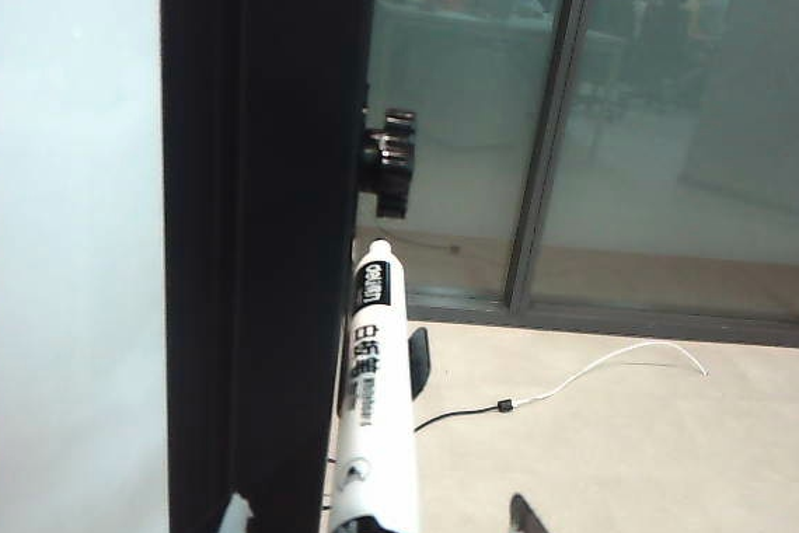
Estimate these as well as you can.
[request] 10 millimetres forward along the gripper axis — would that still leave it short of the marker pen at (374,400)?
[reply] Yes.
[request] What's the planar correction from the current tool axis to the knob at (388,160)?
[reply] Left by 1 millimetre, then up by 35 millimetres.
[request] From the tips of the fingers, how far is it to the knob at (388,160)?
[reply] 60 millimetres.
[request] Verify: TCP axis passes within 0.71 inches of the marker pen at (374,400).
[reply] Yes.
